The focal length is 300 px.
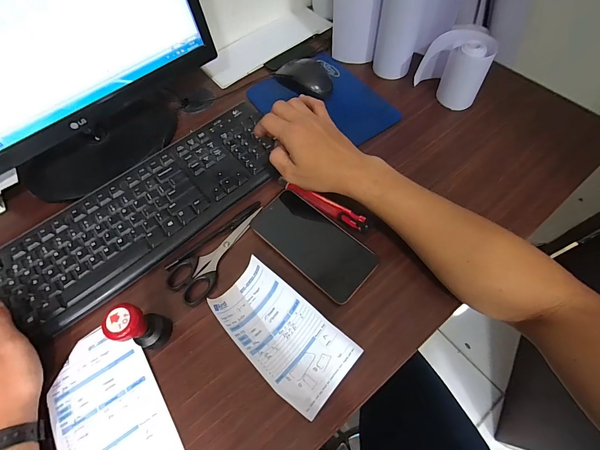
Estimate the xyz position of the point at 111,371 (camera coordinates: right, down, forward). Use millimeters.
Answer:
(-208, 162, 337)

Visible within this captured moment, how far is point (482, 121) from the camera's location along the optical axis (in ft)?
1.547

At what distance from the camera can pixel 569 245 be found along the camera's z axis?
3.212 feet

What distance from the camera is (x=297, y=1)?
0.620 m

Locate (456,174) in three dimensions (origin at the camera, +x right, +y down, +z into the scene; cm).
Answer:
(22.5, -7.3, 43.8)

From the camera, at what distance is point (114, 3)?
1.172 ft

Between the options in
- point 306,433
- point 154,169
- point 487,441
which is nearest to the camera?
point 306,433

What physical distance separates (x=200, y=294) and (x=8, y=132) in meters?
0.302

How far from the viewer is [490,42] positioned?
425 millimetres

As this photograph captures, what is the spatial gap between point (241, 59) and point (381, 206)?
0.422 metres

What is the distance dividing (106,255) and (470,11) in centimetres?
84.3

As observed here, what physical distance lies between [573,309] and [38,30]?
23.88 inches

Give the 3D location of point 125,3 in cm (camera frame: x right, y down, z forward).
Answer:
(-20.8, -26.4, 36.3)

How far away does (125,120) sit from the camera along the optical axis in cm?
50.2

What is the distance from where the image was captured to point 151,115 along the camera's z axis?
51.6 centimetres

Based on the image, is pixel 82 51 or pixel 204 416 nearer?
pixel 204 416

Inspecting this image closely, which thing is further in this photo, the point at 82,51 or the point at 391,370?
the point at 82,51

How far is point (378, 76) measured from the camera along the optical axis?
1.785 feet

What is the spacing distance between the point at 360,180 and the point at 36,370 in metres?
0.393

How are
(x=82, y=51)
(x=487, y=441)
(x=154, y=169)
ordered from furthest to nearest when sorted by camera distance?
1. (x=487, y=441)
2. (x=154, y=169)
3. (x=82, y=51)

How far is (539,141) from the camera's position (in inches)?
16.94

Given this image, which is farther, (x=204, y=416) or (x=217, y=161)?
(x=217, y=161)

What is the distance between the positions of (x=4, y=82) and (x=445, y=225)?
50.5cm
